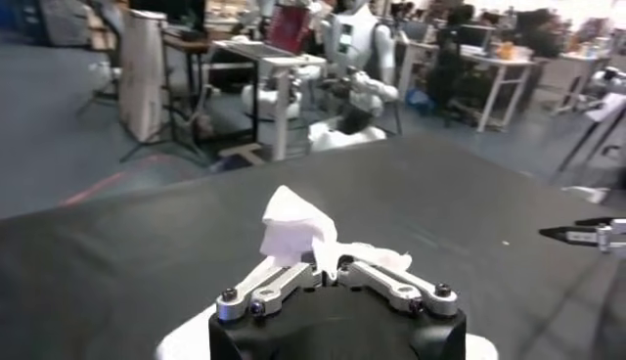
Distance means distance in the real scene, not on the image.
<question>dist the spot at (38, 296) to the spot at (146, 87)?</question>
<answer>215.4 cm</answer>
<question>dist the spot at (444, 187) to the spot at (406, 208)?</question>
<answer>14.0 cm</answer>
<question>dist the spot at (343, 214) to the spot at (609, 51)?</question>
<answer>552.3 cm</answer>
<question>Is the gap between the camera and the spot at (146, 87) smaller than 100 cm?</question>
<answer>no</answer>
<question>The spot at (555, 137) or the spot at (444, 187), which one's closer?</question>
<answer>the spot at (444, 187)</answer>
